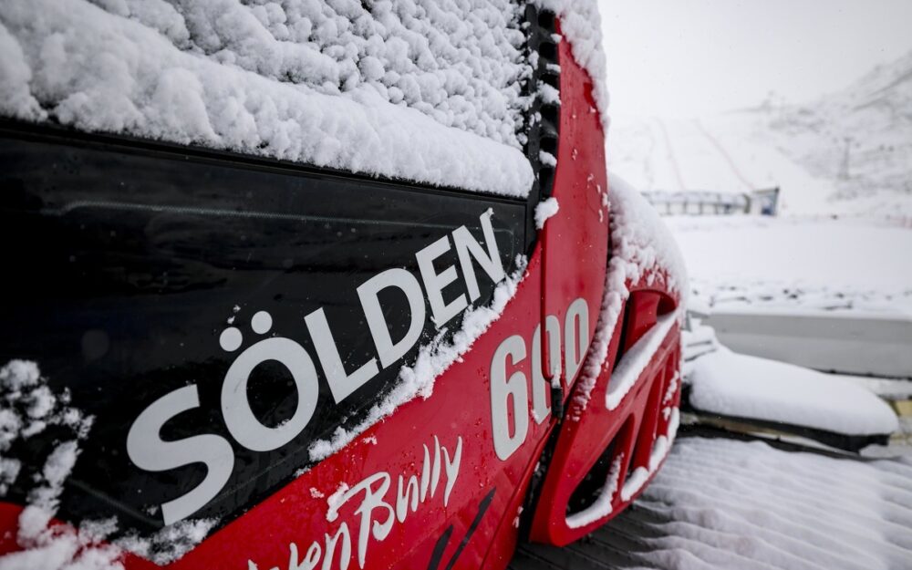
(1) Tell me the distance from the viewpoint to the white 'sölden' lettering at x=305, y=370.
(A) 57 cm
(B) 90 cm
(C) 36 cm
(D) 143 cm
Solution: (B) 90 cm
